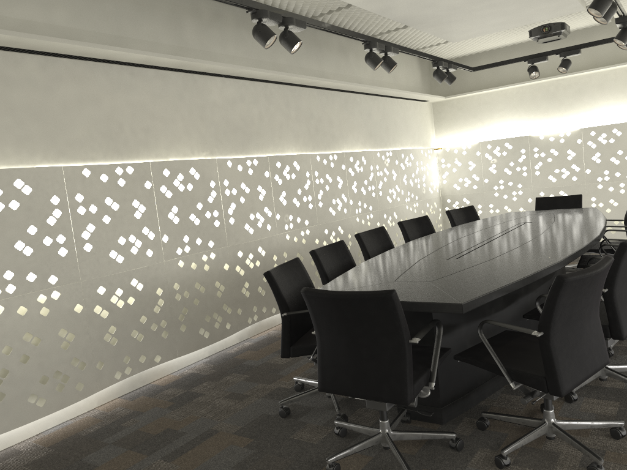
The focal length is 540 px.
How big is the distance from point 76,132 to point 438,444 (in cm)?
255

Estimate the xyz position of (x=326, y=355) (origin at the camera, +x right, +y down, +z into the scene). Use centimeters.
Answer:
(5, 49, 221)

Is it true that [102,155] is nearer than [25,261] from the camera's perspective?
No

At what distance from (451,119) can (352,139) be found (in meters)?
2.25

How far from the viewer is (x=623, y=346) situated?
3.19 m

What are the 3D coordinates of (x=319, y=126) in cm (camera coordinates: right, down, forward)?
(6, -103, 518)

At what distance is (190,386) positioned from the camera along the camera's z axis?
335 cm

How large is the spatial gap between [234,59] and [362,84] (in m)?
2.00

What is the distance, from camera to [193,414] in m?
2.93

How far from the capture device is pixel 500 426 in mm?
2412

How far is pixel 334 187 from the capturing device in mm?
5238

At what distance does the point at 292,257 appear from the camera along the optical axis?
184 inches

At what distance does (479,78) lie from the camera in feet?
23.0

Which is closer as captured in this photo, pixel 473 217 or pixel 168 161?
pixel 168 161

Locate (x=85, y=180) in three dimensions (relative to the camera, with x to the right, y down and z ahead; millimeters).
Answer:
(-1313, -315, 3125)

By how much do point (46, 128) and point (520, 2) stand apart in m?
2.98

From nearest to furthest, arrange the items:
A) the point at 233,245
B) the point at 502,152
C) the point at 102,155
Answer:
the point at 102,155 → the point at 233,245 → the point at 502,152

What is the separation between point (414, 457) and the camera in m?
2.24

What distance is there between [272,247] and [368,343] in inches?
96.5

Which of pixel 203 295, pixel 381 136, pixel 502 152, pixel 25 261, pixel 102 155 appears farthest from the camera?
pixel 502 152

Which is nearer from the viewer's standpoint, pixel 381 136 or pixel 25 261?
pixel 25 261

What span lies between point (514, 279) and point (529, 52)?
5251 mm

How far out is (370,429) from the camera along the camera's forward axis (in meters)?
2.33
